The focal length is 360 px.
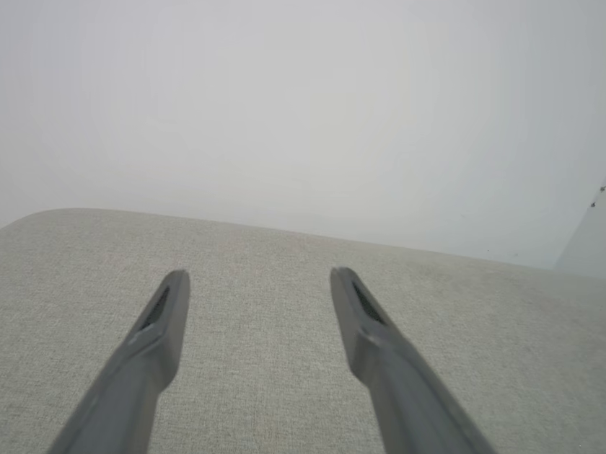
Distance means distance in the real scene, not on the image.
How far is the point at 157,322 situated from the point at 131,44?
0.60 m

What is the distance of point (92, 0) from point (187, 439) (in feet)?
1.98

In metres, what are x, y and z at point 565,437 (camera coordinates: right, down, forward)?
(0.201, 0.162, 0.289)

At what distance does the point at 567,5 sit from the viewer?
23.74 inches

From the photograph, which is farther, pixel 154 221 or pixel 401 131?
pixel 401 131

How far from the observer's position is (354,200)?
726 mm

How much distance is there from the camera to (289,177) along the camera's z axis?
2.243 ft

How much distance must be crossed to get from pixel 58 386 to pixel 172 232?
261 mm

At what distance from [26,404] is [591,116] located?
0.93 meters

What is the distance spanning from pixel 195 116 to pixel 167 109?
0.165ft

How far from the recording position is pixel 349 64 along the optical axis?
0.60 meters

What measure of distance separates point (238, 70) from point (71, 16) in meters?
0.27

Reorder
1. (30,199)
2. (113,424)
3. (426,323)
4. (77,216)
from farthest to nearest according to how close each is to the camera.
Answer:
(30,199)
(77,216)
(426,323)
(113,424)

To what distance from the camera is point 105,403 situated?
0.06 meters

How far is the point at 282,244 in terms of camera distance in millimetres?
492

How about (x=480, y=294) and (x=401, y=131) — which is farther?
(x=401, y=131)

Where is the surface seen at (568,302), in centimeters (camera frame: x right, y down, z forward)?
(34.2, 9.8, 49.5)

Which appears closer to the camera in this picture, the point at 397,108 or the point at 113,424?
the point at 113,424

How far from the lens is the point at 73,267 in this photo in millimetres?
359

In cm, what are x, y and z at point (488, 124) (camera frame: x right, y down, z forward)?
(33.6, -18.8, 68.6)

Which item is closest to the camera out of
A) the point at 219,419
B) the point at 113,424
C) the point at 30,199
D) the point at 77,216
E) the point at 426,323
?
the point at 113,424

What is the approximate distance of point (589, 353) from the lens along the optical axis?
0.39 meters

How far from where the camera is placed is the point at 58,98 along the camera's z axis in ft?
1.82
